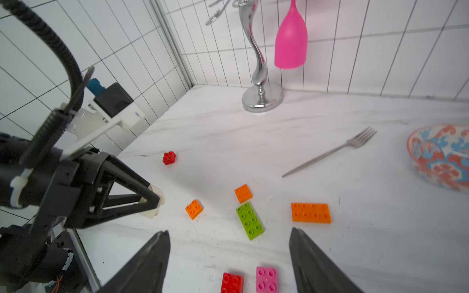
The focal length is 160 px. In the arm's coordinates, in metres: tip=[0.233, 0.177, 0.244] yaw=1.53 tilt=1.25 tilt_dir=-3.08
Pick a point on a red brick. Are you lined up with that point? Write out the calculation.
Red brick: pixel (232, 283)
Going straight down, the gripper lands at: (271, 290)
Gap right in the picture ≈ -0.059 m
Gap up in the picture ≈ 0.008 m
Picture right, in the arm's axes = (cos(yaw), sin(yaw)) = (cos(1.53), sin(1.53)) = (0.041, 0.999)
Picture up, in the arm's axes = (-sin(yaw), cos(yaw)) = (-0.999, 0.041)
Move = gap right × picture right + gap up × picture up = -0.059 × (0.041, 0.999) + 0.008 × (-0.999, 0.041) = (-0.010, -0.059) m
New position = tip + move = (0.233, 0.177) + (-0.010, -0.059) = (0.223, 0.118) m
Length of the move = √((-0.010)² + (-0.059)²) = 0.060 m
Lined up (within 0.02 m)? 0.060 ≥ 0.02, so no
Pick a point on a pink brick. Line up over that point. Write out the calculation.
Pink brick: pixel (266, 280)
Going straight down, the gripper lands at: (271, 290)
Gap right in the picture ≈ -0.004 m
Gap up in the picture ≈ 0.010 m
Picture right, in the arm's axes = (cos(yaw), sin(yaw)) = (cos(1.53), sin(1.53)) = (0.041, 0.999)
Picture up, in the arm's axes = (-sin(yaw), cos(yaw)) = (-0.999, 0.041)
Move = gap right × picture right + gap up × picture up = -0.004 × (0.041, 0.999) + 0.010 × (-0.999, 0.041) = (-0.010, -0.004) m
New position = tip + move = (0.233, 0.177) + (-0.010, -0.004) = (0.223, 0.173) m
Length of the move = √((-0.010)² + (-0.004)²) = 0.011 m
Lined up before the move (within 0.02 m)? 0.011 < 0.02, so yes
